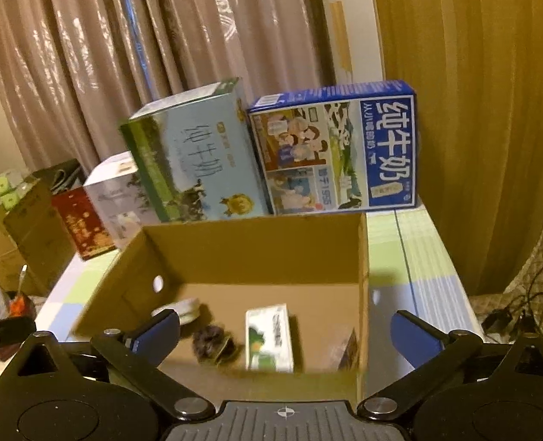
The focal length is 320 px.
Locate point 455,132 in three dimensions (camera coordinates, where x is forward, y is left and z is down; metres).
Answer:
(0.580, -0.380, -0.189)

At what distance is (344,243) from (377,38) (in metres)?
0.398

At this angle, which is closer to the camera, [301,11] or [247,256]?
[247,256]

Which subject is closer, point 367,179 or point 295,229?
point 295,229

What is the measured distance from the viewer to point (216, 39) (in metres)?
1.221

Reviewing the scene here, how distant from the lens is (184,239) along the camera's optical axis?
18.46 inches

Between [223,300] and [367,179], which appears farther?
[367,179]

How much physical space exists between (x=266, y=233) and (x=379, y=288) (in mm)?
183

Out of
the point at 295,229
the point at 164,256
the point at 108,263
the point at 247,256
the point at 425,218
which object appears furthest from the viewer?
the point at 108,263

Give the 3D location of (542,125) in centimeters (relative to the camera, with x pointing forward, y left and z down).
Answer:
(54.0, -63.8, -23.8)

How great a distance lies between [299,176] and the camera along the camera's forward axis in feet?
1.894

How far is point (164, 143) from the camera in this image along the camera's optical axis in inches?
20.02

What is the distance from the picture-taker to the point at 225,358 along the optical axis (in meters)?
0.395

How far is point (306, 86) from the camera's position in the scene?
4.369 ft

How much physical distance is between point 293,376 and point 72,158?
176.8 cm

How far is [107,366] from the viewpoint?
0.237 feet

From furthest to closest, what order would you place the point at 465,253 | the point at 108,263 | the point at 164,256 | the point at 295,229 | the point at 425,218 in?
the point at 465,253 → the point at 108,263 → the point at 425,218 → the point at 164,256 → the point at 295,229

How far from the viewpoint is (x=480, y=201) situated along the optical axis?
66.7 centimetres

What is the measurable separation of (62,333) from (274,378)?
47.7 centimetres

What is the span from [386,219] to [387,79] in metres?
0.266

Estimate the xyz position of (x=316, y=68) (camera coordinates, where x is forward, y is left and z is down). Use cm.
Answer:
(126.5, -18.5, -65.1)

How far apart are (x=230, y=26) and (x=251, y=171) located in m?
0.964

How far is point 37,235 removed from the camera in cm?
110.3
